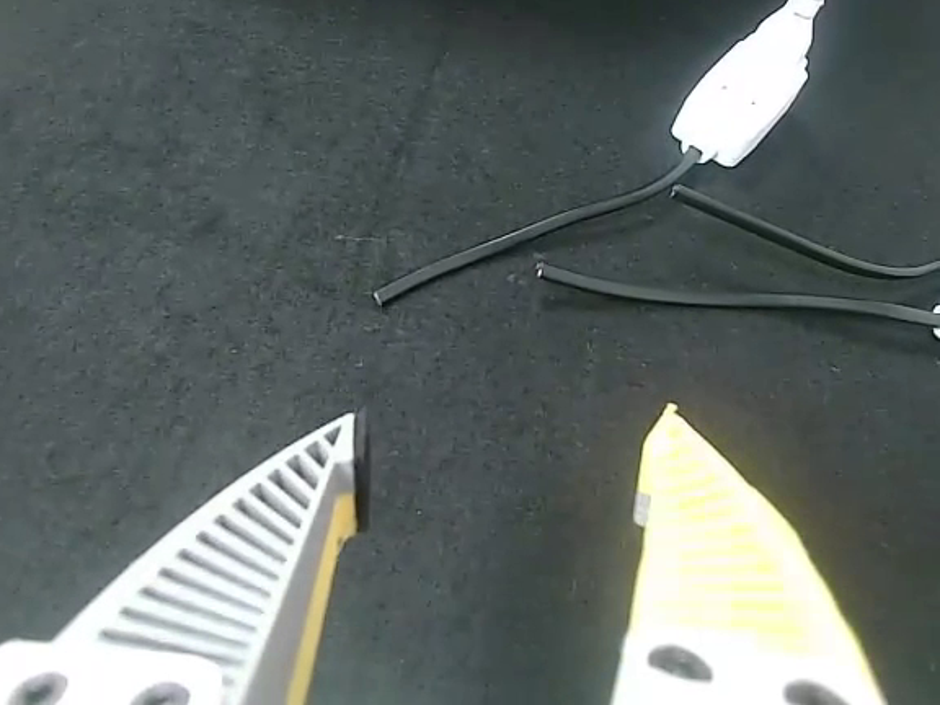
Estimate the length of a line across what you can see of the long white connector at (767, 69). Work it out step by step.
Actual span ≈ 2.7 cm
Edges: (738, 44), (796, 94)
Span in pixels = sqrt((796 - 738)^2 + (94 - 44)^2) = 77 px
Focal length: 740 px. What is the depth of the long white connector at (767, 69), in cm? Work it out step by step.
Distance = focal length * actual span / span in pixels = 740 * 2.7 / 77 = 25.9 cm
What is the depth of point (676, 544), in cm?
9.8
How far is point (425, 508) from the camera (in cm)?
20.6
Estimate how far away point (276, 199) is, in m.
0.25
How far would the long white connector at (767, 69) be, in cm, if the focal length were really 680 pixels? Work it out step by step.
Distance = focal length * actual span / span in pixels = 680 * 2.7 / 77 = 23.8 cm
